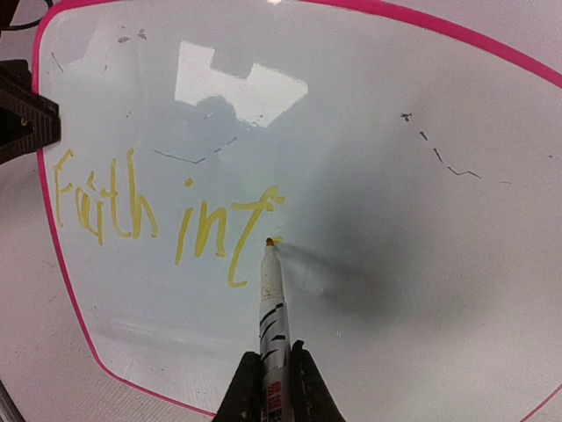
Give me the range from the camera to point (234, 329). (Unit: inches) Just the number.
6.5
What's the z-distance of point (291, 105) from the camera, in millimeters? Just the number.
107
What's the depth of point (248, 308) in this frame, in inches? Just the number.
6.1
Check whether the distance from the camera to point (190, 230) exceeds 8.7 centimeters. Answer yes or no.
Yes.
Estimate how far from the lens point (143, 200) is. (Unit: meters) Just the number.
0.137
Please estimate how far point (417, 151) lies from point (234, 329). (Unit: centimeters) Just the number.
13.3
